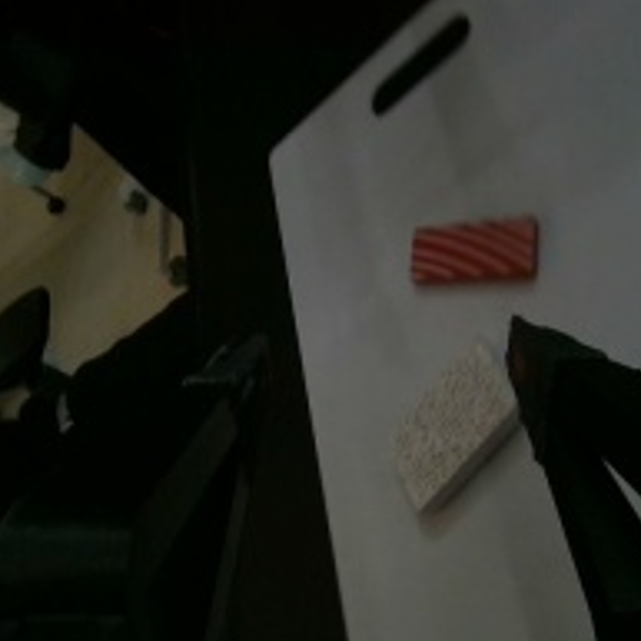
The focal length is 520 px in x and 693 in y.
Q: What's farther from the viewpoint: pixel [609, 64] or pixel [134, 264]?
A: pixel [134, 264]
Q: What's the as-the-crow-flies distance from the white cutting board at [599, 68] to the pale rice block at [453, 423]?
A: around 6.5 inches
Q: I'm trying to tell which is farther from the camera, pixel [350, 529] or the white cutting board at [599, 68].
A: pixel [350, 529]
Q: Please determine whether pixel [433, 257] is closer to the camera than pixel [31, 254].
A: yes
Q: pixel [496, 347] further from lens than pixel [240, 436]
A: yes
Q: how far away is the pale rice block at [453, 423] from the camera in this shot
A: around 10.9 inches
